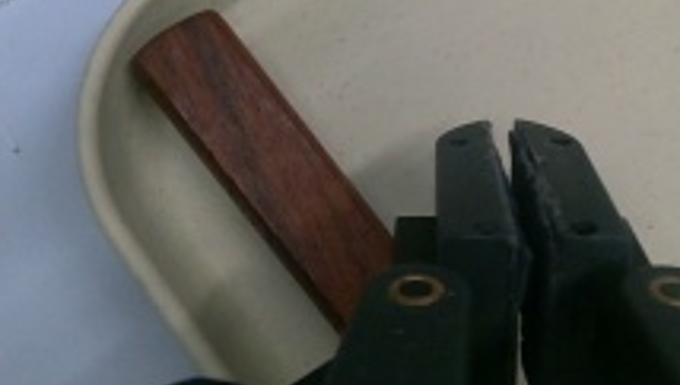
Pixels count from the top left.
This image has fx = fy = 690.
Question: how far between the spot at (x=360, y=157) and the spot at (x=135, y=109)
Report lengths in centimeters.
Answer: about 3.7 cm

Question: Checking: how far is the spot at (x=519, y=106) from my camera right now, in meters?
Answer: about 0.120 m

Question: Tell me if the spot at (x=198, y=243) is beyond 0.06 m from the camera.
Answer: yep

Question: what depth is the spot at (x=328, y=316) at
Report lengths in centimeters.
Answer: about 10.7 cm

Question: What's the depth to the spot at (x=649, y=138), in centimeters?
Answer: about 11.8 cm

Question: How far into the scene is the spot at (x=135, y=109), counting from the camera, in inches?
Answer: about 4.6 in

